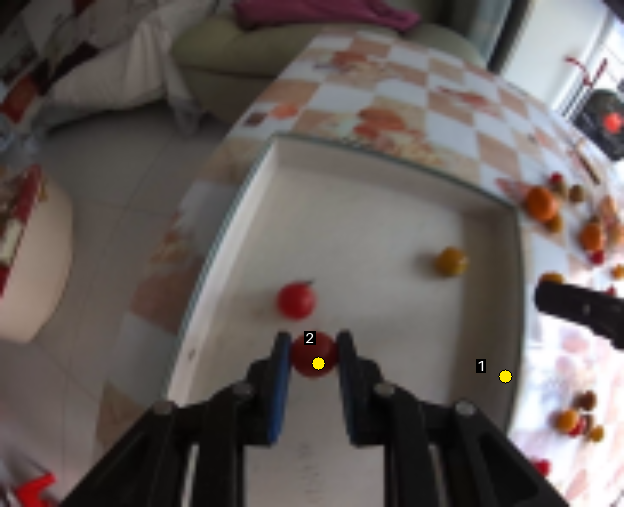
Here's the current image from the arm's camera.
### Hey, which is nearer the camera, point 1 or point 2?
Point 2

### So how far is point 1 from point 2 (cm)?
13.3 centimetres

